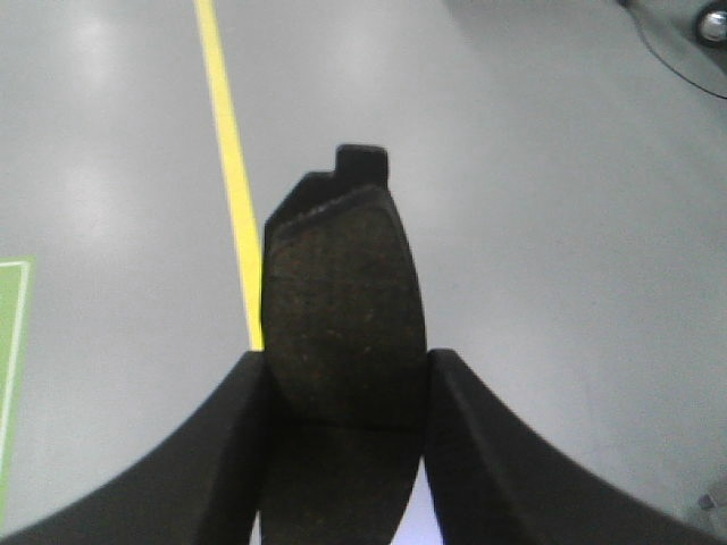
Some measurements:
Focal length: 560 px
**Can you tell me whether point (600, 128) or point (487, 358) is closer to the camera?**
Point (487, 358) is closest.

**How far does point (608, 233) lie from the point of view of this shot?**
I'd estimate 1.55 m.

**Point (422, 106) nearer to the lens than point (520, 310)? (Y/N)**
N

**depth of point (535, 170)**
1.67 m, roughly.

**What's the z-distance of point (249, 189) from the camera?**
About 1.47 m.

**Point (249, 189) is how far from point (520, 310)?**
Roughly 0.75 m in a straight line.

